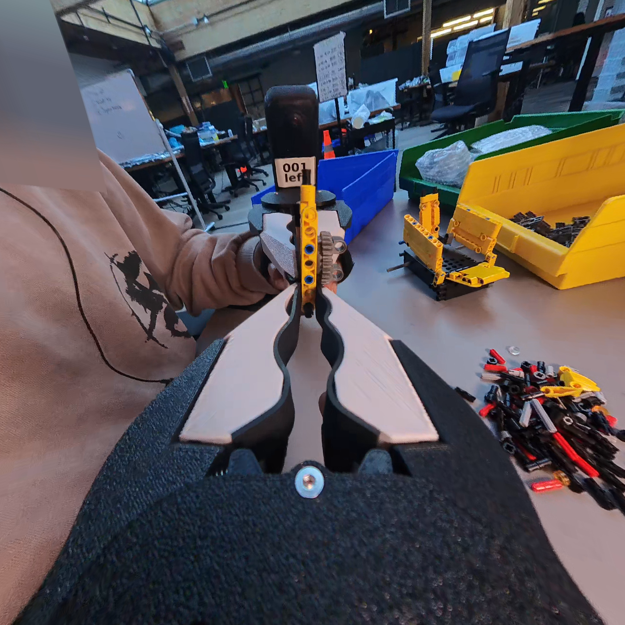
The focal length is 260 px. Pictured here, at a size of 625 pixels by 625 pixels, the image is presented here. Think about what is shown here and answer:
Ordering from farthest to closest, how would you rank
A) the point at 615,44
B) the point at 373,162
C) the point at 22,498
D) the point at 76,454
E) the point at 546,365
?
the point at 615,44 → the point at 373,162 → the point at 546,365 → the point at 76,454 → the point at 22,498

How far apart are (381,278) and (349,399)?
13.12 inches

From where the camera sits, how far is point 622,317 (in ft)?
0.804

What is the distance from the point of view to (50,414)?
0.563ft

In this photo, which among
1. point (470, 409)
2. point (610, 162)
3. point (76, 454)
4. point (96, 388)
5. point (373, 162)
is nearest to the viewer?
point (470, 409)

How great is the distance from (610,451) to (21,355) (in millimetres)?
381

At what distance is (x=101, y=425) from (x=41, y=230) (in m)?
0.162

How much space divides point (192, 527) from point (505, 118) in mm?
4493

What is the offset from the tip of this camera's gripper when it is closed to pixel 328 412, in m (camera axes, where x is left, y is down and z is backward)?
(-0.005, 0.044, 0.075)

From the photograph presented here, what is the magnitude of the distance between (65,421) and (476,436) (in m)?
0.240

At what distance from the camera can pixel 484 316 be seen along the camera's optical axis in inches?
11.17

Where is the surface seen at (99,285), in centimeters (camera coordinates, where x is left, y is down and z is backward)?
(19.2, -2.4, -23.6)

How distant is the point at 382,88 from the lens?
7.488 ft

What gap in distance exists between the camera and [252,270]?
33.8 cm

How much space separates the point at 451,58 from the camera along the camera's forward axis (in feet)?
13.217

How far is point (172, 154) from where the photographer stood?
2528 millimetres

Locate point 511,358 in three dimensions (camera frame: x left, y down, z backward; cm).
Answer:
(-18.1, 4.2, -23.8)

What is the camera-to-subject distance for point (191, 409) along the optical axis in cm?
7.0

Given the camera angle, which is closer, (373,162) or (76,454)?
(76,454)

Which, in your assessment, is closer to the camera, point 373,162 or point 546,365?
point 546,365

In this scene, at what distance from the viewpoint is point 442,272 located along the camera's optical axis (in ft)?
0.976

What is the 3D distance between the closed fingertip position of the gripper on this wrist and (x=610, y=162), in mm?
542

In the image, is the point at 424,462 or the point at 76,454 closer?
the point at 424,462

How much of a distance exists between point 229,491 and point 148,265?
366 mm

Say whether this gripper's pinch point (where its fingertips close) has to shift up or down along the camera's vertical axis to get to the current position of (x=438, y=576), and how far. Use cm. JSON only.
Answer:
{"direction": "down", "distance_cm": 5.5}

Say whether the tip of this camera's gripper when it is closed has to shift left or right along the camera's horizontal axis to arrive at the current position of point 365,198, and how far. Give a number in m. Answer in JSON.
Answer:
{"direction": "right", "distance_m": 0.102}

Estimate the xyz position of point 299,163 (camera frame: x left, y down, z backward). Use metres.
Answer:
(0.012, -0.144, -0.253)
